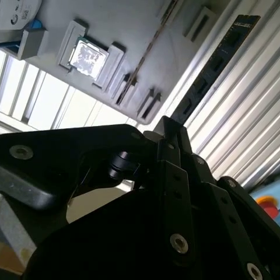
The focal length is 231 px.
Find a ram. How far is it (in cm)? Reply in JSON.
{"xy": [215, 64], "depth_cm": 14.1}
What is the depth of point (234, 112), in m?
0.317
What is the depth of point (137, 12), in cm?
24.9
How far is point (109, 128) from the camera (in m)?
0.105
